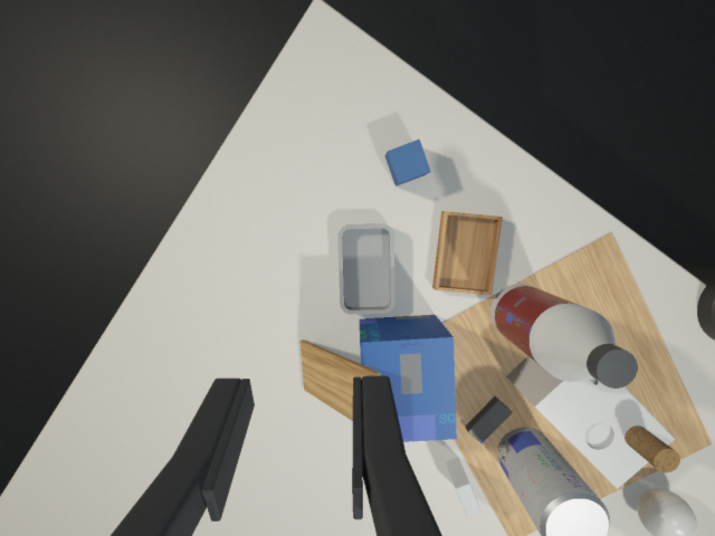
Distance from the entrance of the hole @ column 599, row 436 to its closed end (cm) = 0.5
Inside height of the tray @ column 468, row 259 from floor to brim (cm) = 1.3
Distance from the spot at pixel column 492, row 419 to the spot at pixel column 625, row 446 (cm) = 13.1
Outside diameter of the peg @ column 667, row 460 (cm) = 2.4
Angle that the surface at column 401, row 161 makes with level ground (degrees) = 0
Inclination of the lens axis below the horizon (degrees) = 83
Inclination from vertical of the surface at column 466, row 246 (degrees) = 90
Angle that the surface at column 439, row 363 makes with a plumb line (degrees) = 90
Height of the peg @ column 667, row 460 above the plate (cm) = 4.0
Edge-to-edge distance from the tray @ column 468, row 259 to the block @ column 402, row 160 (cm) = 4.5
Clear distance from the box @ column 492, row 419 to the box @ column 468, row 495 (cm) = 3.4
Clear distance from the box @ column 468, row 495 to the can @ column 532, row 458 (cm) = 4.3
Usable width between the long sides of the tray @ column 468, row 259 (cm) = 5.7
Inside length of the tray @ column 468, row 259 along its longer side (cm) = 8.1
